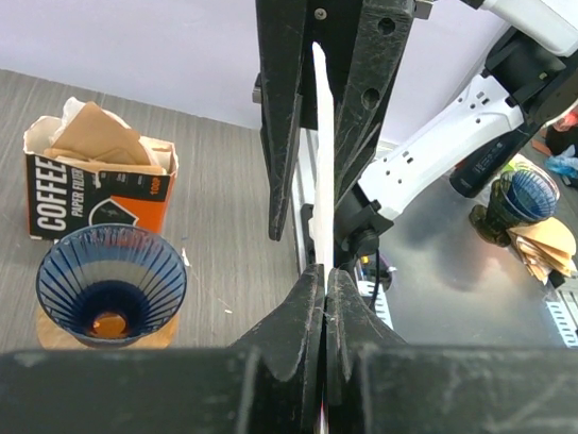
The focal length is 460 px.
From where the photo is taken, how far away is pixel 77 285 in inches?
14.09

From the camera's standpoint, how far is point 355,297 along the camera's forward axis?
110 mm

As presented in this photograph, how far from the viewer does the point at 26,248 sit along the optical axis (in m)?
0.530

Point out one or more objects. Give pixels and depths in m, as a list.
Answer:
- blue dripper [109,285]: 0.382 m

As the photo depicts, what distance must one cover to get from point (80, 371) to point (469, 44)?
85.3 cm

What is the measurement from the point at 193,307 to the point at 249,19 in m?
0.433

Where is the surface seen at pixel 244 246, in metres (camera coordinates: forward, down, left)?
(0.636, 0.040, 0.059)

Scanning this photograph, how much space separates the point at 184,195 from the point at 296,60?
0.473m

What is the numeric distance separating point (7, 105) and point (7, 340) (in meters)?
0.345

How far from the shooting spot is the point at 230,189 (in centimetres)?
69.2

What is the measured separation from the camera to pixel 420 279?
27.77 inches

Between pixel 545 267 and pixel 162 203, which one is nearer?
pixel 162 203

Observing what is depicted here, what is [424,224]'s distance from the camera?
79.7cm

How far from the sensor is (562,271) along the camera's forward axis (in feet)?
2.595

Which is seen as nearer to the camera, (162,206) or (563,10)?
(563,10)

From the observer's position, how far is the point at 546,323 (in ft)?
2.432

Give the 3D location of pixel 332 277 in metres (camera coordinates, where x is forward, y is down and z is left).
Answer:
(0.129, 0.017, -0.012)

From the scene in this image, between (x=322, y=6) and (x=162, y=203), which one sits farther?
(x=162, y=203)
